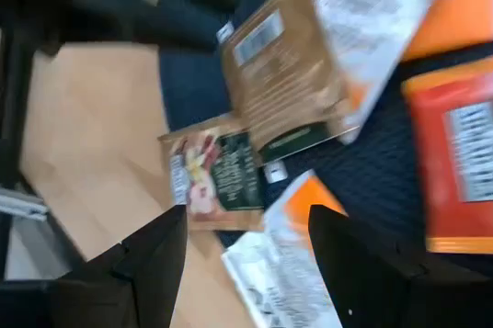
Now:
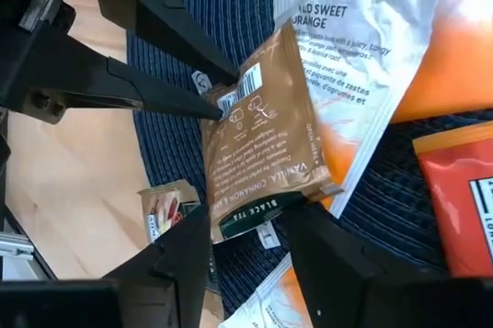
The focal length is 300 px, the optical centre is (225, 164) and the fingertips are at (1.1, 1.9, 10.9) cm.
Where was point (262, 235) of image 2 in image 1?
[270, 171]
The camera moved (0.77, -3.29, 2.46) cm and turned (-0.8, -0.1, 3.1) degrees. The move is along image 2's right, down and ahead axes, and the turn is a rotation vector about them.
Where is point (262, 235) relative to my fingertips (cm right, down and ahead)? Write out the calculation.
Same point in image 1: (270, 171)
Lens distortion: small
Without the rotation = (270, 171) rotated by (0.8, 0.1, -3.1) degrees = (271, 164)
Parallax in y = 164 - 235 = -71 px
Pixels from centre = 164 - 164 = 0 px
Depth = (focal length × move down - pixels from centre × move ahead) / parallax = (300 × (-3.29) - 0 × 2.46) / (-71) = (-987 - 0) / (-71) = -987 / (-71) = 13.9 cm
Right of the camera = (x - centre x) × depth / focal length = (262 - 225) × 13.9 / 300 = 1.7 cm
Down from the camera = (y - centre y) × depth / focal length = (235 - 164) × 13.9 / 300 = 3.3 cm
From the fingertips = (right, down, depth) - fingertips = (1.7, 3.3, 13.9) - (1.1, 1.9, 10.9) = (0.6, 1.4, 3.0) cm
Between the fingers? no
